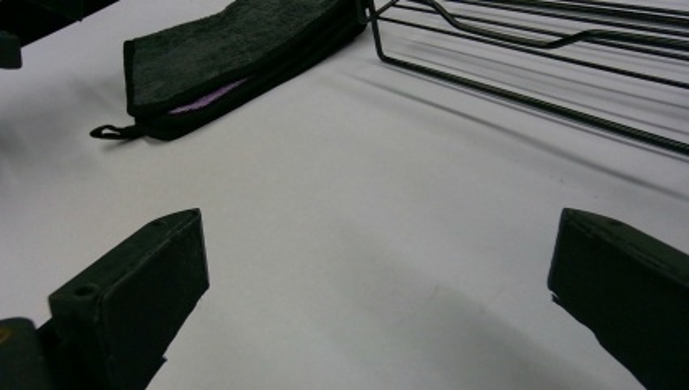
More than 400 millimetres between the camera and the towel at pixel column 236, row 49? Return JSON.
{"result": false}
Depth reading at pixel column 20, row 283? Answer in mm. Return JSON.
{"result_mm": 197}
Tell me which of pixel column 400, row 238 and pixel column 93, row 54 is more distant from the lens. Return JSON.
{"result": "pixel column 93, row 54"}
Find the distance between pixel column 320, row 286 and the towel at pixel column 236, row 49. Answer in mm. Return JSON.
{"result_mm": 212}
